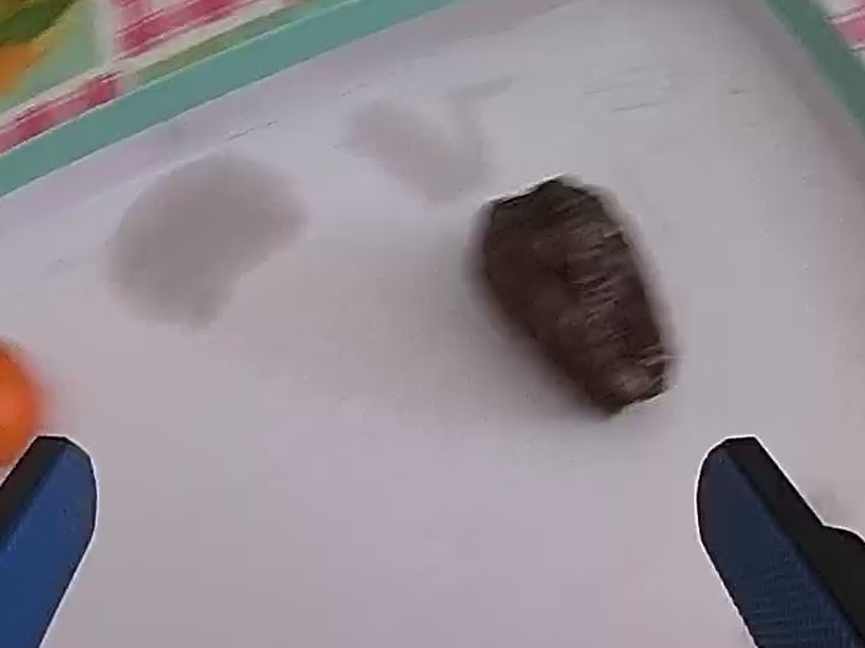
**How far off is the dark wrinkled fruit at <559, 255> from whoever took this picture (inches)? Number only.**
6.7

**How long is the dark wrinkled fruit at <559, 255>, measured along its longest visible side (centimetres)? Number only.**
5.2

